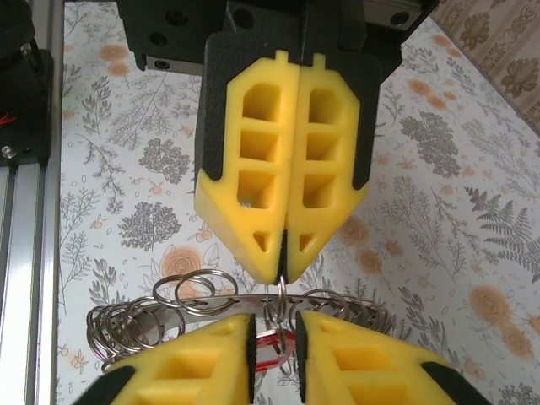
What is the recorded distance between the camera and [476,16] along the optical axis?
647mm

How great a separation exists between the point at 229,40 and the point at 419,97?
1.775ft

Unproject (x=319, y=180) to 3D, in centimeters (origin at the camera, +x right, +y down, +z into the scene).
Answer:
(1.4, -0.7, 10.1)

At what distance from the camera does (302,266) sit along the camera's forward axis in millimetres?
99

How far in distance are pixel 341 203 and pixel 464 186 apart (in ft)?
1.409

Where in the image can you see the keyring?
(198,294)

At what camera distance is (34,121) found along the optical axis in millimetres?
390

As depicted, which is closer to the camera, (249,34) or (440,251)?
(249,34)

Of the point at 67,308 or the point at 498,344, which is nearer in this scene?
the point at 67,308

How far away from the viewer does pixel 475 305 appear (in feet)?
1.185

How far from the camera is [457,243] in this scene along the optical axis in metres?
0.401

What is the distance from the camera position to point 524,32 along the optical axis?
57.0 cm

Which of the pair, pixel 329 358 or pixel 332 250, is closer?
pixel 329 358

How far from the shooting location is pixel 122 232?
34.6cm

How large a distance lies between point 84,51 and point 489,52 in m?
0.721

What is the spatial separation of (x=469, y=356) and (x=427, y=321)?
5.0cm

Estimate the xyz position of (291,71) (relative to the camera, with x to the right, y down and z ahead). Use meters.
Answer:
(0.005, -0.037, 0.092)

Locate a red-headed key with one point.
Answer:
(272,348)

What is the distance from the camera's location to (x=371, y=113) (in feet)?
0.328
